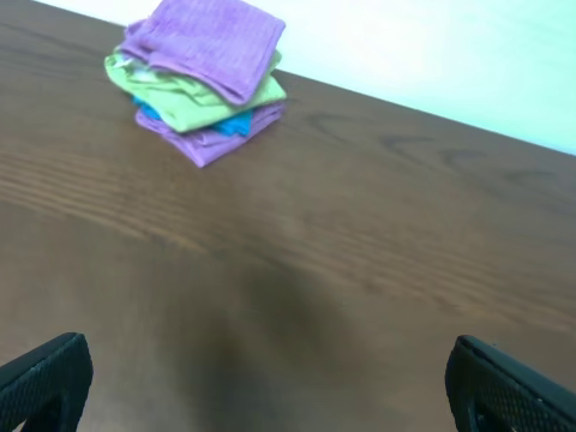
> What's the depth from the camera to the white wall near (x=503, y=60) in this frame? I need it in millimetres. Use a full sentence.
The white wall near (x=503, y=60) has a depth from the camera of 603 mm.
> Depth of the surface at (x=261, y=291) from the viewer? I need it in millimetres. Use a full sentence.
The depth of the surface at (x=261, y=291) is 368 mm.
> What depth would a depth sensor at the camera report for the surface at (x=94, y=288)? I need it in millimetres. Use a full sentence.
The picture puts the surface at (x=94, y=288) at a depth of 324 mm.
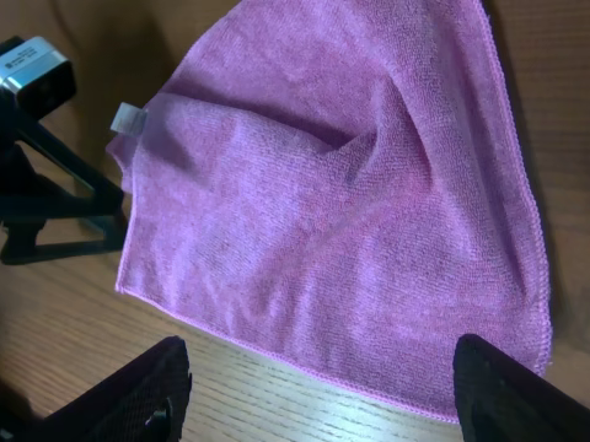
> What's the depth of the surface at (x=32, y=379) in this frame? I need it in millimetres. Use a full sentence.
The surface at (x=32, y=379) has a depth from the camera of 350 mm.
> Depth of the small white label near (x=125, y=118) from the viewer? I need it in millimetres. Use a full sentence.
The depth of the small white label near (x=125, y=118) is 274 mm.
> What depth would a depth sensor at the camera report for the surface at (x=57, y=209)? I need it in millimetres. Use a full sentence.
The picture puts the surface at (x=57, y=209) at a depth of 215 mm.
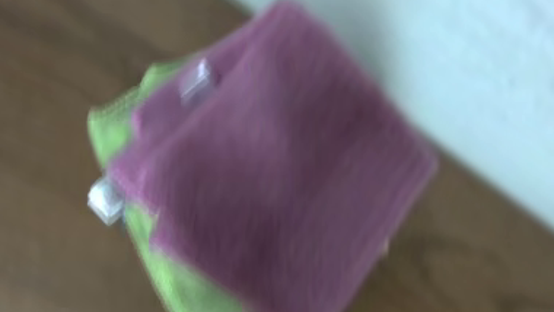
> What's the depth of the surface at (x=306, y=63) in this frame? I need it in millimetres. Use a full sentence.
The surface at (x=306, y=63) has a depth from the camera of 273 mm.
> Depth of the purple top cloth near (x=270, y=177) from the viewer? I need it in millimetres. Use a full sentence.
The depth of the purple top cloth near (x=270, y=177) is 254 mm.
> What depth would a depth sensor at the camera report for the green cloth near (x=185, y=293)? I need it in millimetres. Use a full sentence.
The picture puts the green cloth near (x=185, y=293) at a depth of 272 mm.
